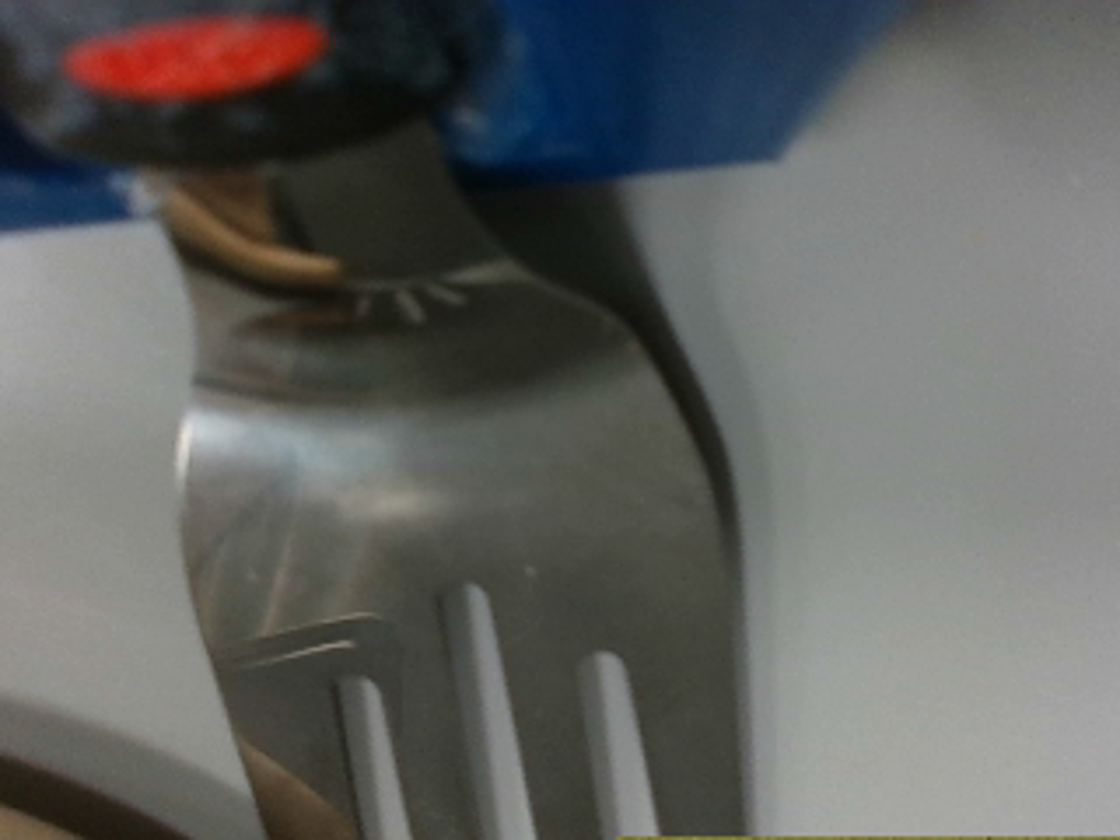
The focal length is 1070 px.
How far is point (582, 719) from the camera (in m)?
0.093
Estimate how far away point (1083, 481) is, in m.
0.086
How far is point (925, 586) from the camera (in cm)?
8.9
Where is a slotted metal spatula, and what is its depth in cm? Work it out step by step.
Position in the image: (446, 449)
Edge pixels: (186, 496), (703, 476)
Span in pixels = √((703 - 186)² + (496 - 476)²) = 517 px
Actual span ≈ 4.0 cm
Depth = focal length · actual span / span in pixels = 1070 · 4.0 / 517 = 8.3 cm
